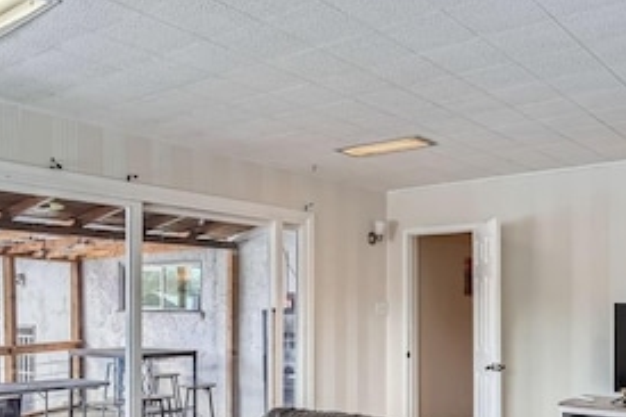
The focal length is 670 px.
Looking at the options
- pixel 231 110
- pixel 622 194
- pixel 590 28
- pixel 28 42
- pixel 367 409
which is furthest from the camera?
pixel 367 409

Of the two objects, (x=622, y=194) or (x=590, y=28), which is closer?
(x=590, y=28)

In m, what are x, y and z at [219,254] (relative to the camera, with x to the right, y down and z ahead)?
(-0.71, 0.39, 5.52)

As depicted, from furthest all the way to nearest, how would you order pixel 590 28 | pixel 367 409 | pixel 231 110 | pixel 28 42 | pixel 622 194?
pixel 367 409
pixel 622 194
pixel 231 110
pixel 28 42
pixel 590 28

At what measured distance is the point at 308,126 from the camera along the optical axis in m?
4.33

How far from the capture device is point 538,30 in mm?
2760

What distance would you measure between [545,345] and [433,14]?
11.5 ft

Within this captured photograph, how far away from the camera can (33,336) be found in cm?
443

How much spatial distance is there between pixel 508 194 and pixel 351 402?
2.31 meters

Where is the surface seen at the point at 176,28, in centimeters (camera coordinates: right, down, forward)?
(-53, -72, 298)

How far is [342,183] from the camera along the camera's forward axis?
6106mm

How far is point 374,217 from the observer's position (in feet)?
21.0

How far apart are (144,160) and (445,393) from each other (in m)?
4.12

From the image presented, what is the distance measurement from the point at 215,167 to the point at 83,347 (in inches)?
61.1

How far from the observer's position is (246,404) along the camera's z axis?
5.52 metres

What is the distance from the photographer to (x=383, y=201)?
6.53 meters

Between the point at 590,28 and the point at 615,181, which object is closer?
the point at 590,28

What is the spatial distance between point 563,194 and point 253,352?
287 cm

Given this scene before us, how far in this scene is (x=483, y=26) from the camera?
2752 millimetres

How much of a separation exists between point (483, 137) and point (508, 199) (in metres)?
1.39

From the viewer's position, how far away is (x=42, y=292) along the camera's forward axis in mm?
4513

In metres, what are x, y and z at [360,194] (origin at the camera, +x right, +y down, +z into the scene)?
(0.48, -0.11, 6.30)

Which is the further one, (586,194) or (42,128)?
(586,194)
